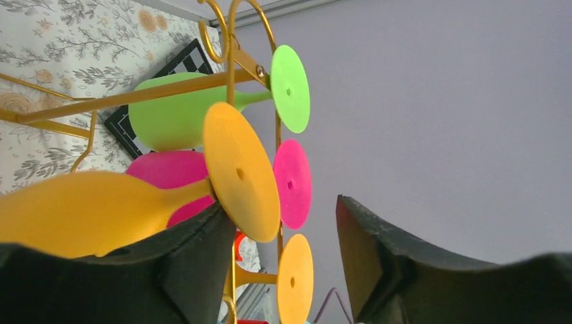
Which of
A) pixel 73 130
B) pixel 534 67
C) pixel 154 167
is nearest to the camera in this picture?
pixel 154 167

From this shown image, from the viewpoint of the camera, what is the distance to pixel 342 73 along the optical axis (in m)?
0.710

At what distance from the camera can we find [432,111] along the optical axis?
0.664m

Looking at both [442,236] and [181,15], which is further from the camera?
[442,236]

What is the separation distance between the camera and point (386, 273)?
0.241ft

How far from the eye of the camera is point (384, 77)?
682 millimetres

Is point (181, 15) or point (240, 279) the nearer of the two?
point (240, 279)

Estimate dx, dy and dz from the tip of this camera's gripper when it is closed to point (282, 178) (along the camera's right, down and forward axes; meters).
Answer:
(-0.001, -0.008, 0.088)

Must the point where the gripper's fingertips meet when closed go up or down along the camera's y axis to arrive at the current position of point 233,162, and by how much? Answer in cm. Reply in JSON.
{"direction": "up", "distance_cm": 2.0}

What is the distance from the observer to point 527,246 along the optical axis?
66.5cm

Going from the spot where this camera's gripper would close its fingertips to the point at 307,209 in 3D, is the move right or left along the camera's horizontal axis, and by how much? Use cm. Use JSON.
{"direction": "right", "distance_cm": 2.1}

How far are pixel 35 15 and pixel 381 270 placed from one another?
0.508 metres

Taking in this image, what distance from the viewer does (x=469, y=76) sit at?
625 millimetres

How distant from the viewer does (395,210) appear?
746 millimetres

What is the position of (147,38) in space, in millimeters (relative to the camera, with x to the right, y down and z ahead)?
(-263, -238, 540)

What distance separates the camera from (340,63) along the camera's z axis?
706mm

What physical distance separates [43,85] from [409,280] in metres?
0.481

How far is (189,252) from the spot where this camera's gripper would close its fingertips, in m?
0.070

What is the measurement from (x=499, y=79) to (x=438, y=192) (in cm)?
27.5

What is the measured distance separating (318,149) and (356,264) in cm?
67.8

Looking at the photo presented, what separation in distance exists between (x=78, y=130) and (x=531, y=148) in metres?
0.847

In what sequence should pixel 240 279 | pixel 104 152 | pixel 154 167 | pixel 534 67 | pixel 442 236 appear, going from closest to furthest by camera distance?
pixel 240 279, pixel 154 167, pixel 104 152, pixel 534 67, pixel 442 236

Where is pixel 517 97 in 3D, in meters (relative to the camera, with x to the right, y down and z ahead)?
(0.486, -0.142, 0.605)

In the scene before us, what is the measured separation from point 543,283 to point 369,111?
714mm

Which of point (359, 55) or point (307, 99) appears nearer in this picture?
point (307, 99)

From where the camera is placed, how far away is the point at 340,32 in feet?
2.262

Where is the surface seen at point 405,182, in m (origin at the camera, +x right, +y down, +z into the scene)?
(0.295, 0.044, 0.721)
